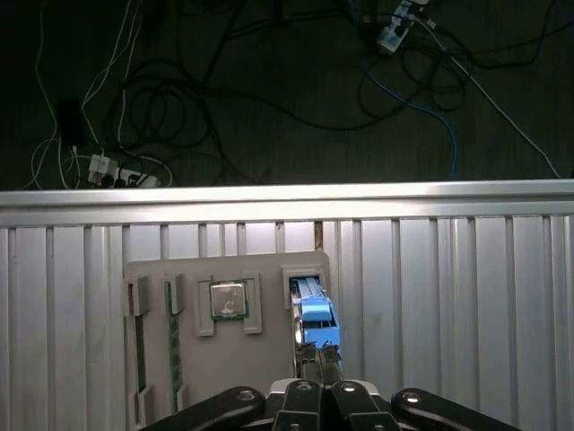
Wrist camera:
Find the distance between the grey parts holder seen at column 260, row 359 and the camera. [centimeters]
around 35.2 cm
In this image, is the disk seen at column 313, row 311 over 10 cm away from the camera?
yes
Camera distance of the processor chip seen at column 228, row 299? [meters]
around 0.341 m
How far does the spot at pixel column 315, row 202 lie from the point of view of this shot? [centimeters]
around 36.4 cm
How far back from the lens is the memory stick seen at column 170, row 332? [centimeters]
around 33.0 cm
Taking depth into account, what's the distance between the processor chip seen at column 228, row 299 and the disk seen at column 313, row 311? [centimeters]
around 16.0 cm
